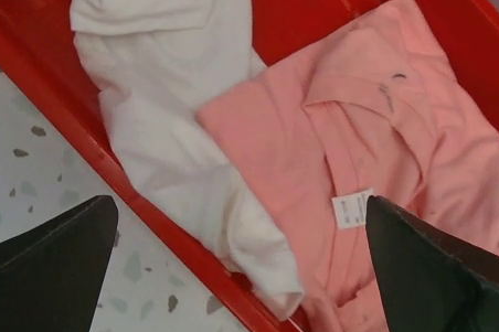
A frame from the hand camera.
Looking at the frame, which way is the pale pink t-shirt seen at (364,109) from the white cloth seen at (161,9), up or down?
down
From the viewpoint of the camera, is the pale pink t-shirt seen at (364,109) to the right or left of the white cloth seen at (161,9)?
right
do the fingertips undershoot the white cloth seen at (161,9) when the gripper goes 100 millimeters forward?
yes
